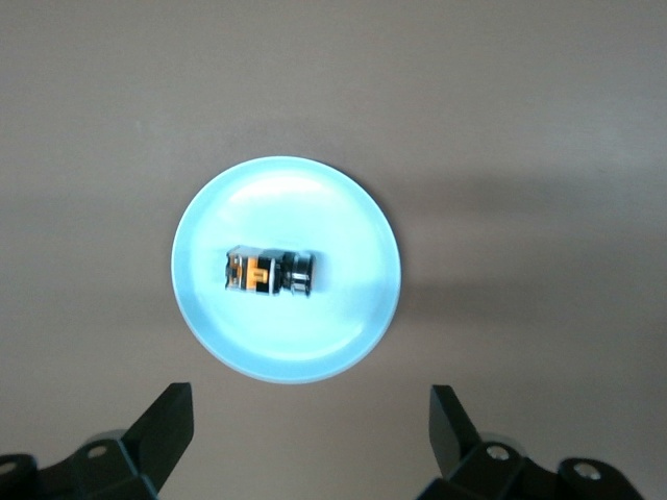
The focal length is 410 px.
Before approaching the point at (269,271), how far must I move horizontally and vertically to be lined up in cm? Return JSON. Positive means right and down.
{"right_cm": -4.1, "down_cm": -3.7}

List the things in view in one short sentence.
A light blue round plate, a small black, orange and clear object, and two black gripper fingers are on view against a plain grey surface.

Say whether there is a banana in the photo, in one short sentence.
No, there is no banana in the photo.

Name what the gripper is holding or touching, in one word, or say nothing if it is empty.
Nothing

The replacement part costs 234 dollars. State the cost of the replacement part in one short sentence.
The replacement part costs 234 dollars.

